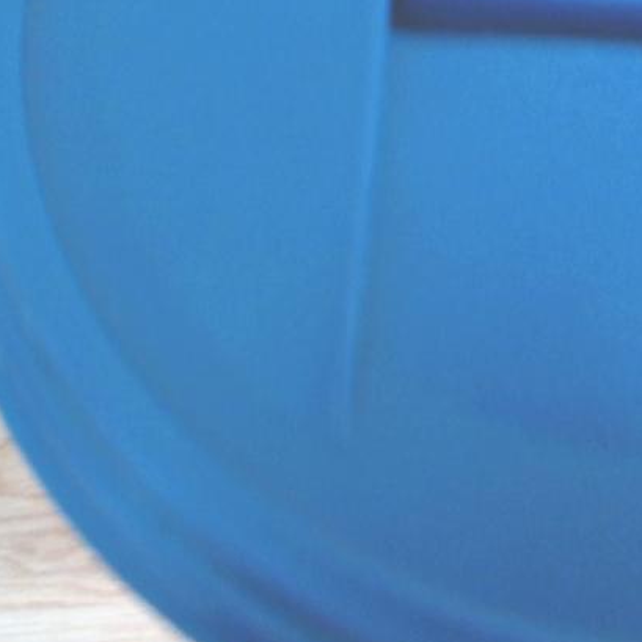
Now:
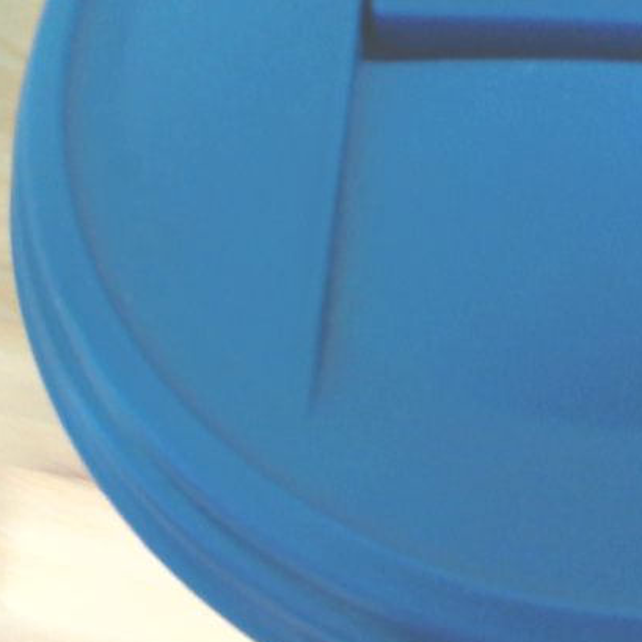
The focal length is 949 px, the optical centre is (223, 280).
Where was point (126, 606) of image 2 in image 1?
out of view
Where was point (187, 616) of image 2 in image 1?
out of view
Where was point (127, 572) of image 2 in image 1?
out of view
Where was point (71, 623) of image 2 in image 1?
out of view
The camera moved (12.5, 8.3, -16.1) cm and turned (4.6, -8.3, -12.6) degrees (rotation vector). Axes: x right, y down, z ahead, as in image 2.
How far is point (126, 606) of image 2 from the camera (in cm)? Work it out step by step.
In image 1: out of view, so can't triangulate
Depth by eye ≈ 36.5 cm
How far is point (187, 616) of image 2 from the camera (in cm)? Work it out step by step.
In image 1: out of view, so can't triangulate
Depth by eye ≈ 36.3 cm
